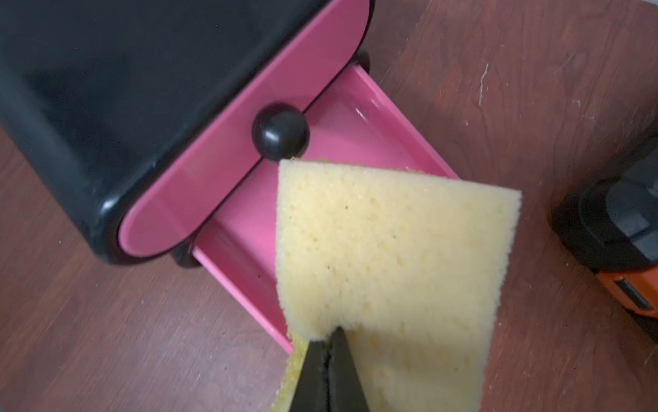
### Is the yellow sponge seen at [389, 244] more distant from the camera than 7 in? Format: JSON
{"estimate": false}

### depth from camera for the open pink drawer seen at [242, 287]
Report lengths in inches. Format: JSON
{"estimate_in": 7.7}

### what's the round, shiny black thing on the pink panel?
it's a knob.

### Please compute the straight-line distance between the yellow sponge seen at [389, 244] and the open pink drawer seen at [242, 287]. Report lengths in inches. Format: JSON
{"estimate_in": 5.6}

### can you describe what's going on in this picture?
a dark gripper is at the bottom of the view with a pale yellow sponge at its tips, above a reddish-brown wood-look surface. behind the sponge is a black and pink unit with a round black knob and an open pink drawer. part of a black and orange object shows at the right edge.

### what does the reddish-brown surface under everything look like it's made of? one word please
wood

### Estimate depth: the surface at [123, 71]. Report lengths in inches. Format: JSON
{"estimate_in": 4.8}

